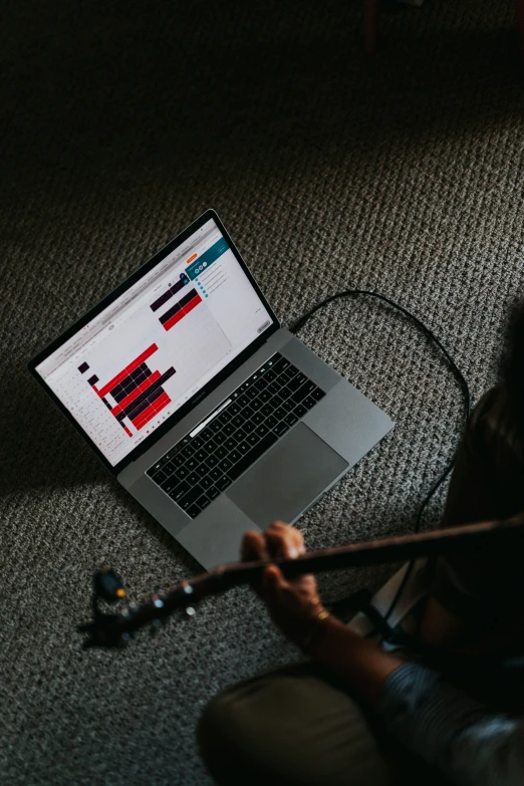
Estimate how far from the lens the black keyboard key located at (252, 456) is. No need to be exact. About 1.8 m
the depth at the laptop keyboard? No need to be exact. About 1.8 m
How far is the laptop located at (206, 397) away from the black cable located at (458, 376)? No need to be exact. About 0.4 m
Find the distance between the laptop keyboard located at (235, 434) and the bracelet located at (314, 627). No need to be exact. About 0.3 m
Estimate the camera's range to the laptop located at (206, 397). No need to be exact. About 1.8 m
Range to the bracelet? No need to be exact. About 1.6 m
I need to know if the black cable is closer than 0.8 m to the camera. No
